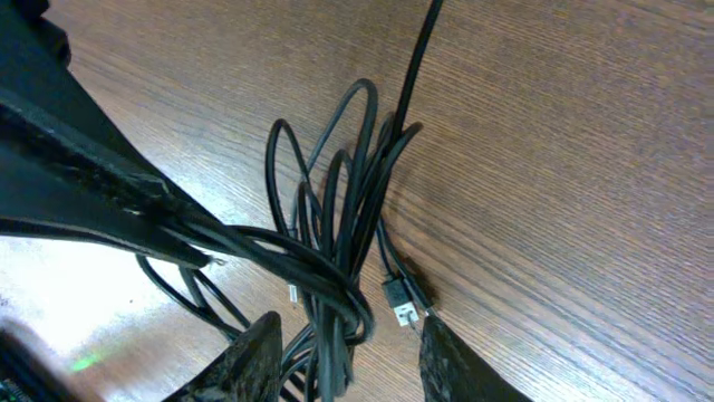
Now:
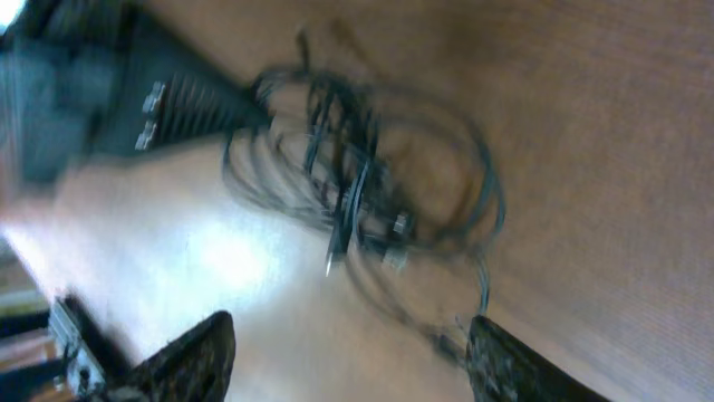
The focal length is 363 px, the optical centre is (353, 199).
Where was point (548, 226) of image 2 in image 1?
[535, 182]
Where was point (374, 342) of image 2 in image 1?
hidden
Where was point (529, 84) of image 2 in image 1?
[519, 25]
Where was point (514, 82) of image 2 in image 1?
[503, 22]
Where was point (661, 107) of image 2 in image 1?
[657, 53]
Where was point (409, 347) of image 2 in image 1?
[381, 319]
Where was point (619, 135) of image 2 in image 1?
[613, 83]
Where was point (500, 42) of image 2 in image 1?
out of view
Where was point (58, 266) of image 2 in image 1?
out of view
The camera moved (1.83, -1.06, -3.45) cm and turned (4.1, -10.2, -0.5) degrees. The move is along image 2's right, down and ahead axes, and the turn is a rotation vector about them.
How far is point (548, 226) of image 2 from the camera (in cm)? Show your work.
Same point in image 1: (535, 182)
Lens distortion: small
Without the rotation = (535, 182) rotated by (-4.1, 10.2, 0.5) degrees = (625, 210)
Shift in x = 625 - 548 = 77 px
Pixels from centre = 625 - 353 = 272 px
Depth = (focal length * move right - pixels from centre * move ahead) / shift = (363 * 1.83 - 272 * (-3.45)) / 77 = (664.29 - (-938.4)) / 77 = 1602.69 / 77 = 20.8 cm
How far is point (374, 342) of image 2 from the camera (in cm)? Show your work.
Same point in image 1: hidden, so can't triangulate
Estimated depth ≈ 27.3 cm
